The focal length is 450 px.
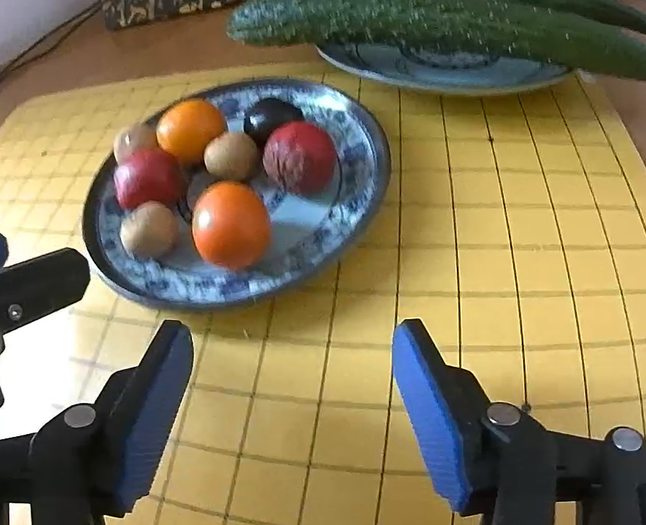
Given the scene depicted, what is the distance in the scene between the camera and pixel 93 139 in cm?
25.9

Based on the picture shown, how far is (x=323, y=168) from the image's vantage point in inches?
7.19

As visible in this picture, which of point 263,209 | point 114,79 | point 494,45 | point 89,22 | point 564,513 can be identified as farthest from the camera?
point 89,22

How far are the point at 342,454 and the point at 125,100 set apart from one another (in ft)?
0.898

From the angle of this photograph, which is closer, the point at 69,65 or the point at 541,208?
the point at 541,208

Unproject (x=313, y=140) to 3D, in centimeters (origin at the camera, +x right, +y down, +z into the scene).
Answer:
(-0.4, -5.0, 17.9)

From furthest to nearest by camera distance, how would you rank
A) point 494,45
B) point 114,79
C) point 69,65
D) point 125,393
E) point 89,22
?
1. point 89,22
2. point 69,65
3. point 114,79
4. point 494,45
5. point 125,393

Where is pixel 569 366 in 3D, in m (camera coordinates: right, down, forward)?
(0.090, 0.040, 0.142)

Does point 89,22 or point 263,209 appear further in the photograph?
point 89,22

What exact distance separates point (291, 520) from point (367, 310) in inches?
3.21

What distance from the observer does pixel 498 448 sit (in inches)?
2.85

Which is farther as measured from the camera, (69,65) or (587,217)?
(69,65)

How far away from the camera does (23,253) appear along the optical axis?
0.207 meters

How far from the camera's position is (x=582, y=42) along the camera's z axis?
17.6 centimetres

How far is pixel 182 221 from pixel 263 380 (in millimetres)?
86

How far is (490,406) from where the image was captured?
0.083m

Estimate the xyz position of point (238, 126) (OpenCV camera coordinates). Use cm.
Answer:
(-4.6, -7.4, 23.3)

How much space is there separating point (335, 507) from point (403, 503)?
0.021 m

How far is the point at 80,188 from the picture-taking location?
23.2 cm

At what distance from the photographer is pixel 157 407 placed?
88 millimetres

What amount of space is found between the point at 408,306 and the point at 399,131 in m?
0.103

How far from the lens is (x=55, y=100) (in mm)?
306

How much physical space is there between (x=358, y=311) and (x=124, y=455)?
11.1 cm
